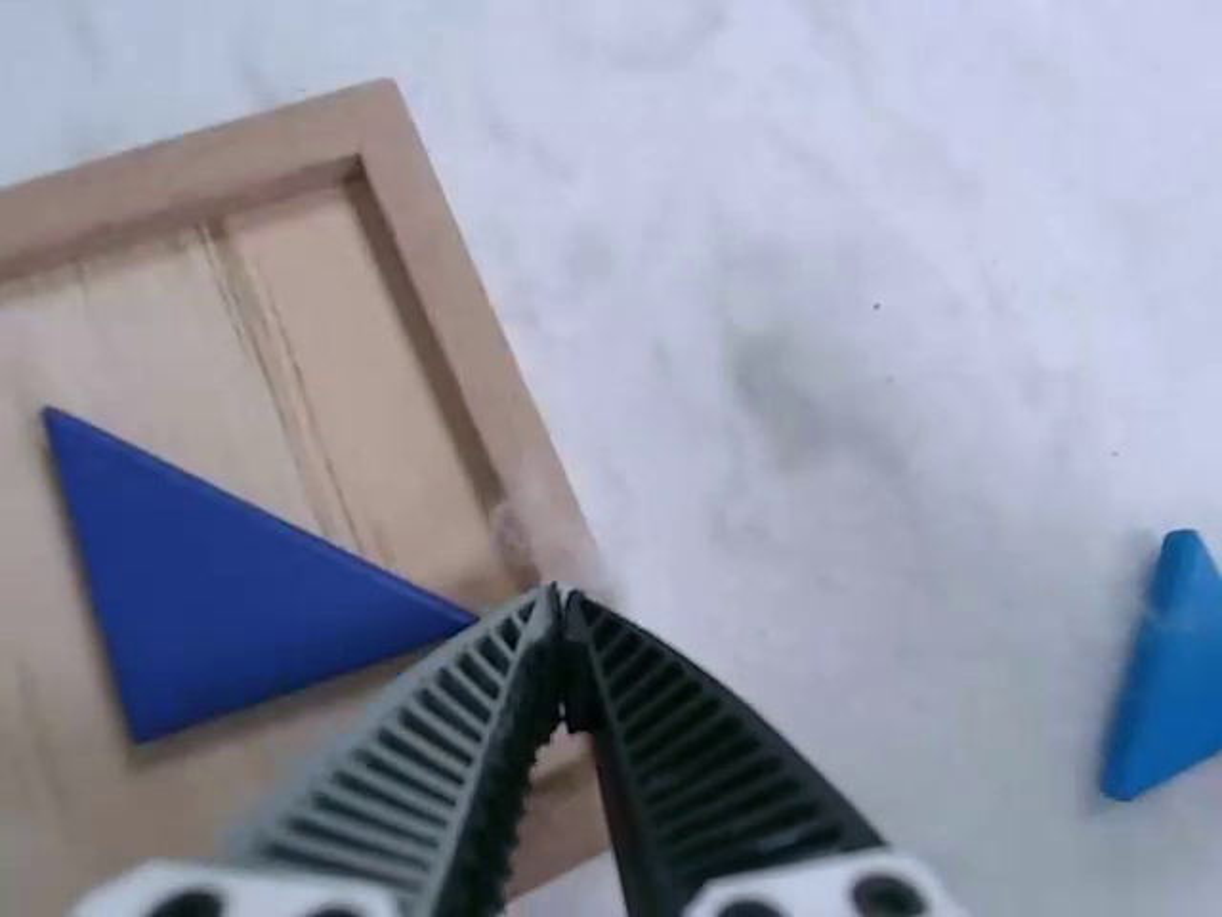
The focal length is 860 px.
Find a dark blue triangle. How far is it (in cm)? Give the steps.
Position in the image: (212, 595)
Edges: (147, 742), (261, 510)
Span in the image = sqrt((261 - 147)**2 + (742 - 510)**2) = 258 px
Actual span ~ 3.6 cm
Depth = focal length * actual span / span in the image = 860 * 3.6 / 258 = 12.0 cm
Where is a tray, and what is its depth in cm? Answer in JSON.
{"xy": [449, 325], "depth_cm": 13.9}
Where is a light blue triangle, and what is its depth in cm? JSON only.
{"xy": [1165, 669], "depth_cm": 14.6}
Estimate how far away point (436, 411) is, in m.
0.137
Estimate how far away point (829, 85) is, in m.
0.160
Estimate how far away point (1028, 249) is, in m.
0.161
